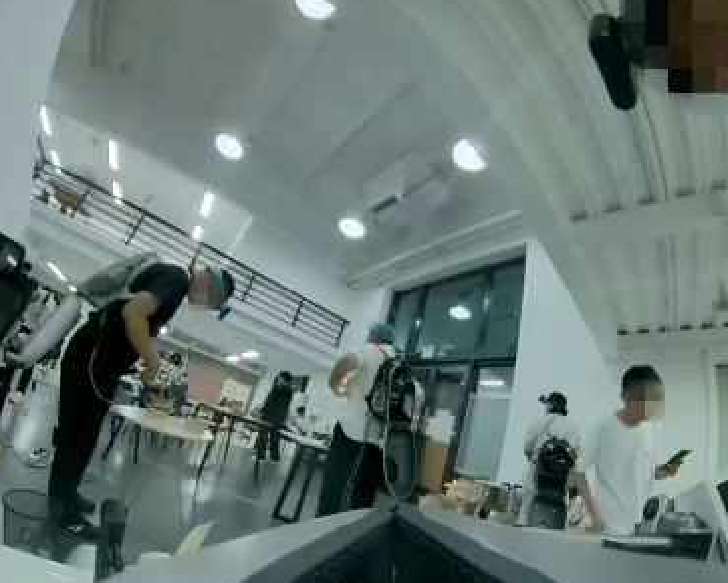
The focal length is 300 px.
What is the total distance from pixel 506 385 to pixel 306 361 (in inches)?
185.84

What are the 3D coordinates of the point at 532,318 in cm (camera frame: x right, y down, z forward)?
(230.1, 30.1, 372.4)

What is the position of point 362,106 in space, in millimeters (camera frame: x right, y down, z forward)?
(-75, -3126, 4832)

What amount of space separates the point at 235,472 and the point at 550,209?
4.083 metres

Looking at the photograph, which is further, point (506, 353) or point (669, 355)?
point (506, 353)

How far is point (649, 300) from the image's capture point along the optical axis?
2.090 m

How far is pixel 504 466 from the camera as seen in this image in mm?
2873

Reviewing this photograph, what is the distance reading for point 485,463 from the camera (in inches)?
135.63

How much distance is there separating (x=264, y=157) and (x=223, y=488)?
5953 mm

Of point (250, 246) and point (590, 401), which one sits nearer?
point (590, 401)

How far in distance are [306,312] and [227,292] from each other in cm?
554.9

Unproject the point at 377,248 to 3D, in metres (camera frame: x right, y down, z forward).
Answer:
(0.325, -1.035, 7.293)

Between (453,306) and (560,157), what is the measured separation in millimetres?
4234

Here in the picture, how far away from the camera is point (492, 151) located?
1.499 metres

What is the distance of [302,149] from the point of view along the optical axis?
5.781 m

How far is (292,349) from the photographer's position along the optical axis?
21.852ft

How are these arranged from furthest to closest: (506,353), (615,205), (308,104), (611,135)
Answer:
1. (308,104)
2. (506,353)
3. (615,205)
4. (611,135)

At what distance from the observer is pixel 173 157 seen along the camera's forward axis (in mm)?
6072

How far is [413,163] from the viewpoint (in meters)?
5.029

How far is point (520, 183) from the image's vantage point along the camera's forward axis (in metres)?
1.589

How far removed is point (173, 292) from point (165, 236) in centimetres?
571.4

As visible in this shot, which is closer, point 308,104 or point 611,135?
point 611,135

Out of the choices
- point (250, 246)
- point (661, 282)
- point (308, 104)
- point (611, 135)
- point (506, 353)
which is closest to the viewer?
point (611, 135)
